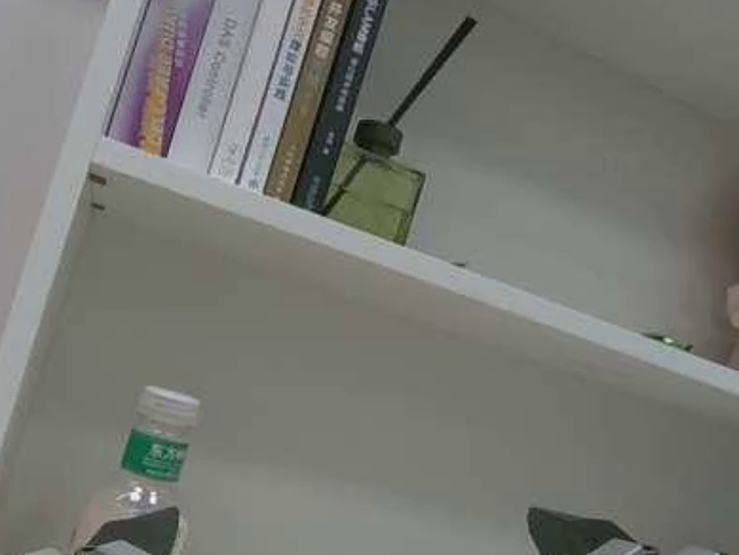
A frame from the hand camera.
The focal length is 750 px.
> what is distance of the spot at (230, 495) to the camera
[centimetres] Format: JSON
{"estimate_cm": 71.0}
> what is distance of the spot at (103, 84) to the camera
[centimetres] Format: JSON
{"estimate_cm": 45.7}
> what is distance of the spot at (726, 236) to the camera
[centimetres] Format: JSON
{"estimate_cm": 93.0}
> what is distance of the spot at (57, 118) to the camera
[centimetres] Format: JSON
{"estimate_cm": 68.2}
> what is distance of the spot at (342, 363) to the camera
[centimetres] Format: JSON
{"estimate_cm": 75.4}
